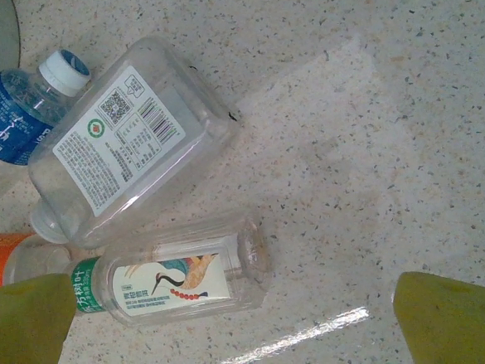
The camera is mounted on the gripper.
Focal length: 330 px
Going from the bottom of the image toward the top, which do you get to later: the blue-labelled bottle at (2, 124) or the green-capped bottle at (173, 280)?
(a) the green-capped bottle (b) the blue-labelled bottle
(b) the blue-labelled bottle

Copying the photo's arrangement of the blue-labelled bottle at (2, 124) and the green-capped bottle at (173, 280) onto a shelf, which side would the green-capped bottle at (173, 280) occupy, left or right?
(a) left (b) right
(b) right

Assuming the lens faces north, is the blue-labelled bottle at (2, 124) east or west of the green-capped bottle at (173, 280)?
(a) east (b) west
(b) west

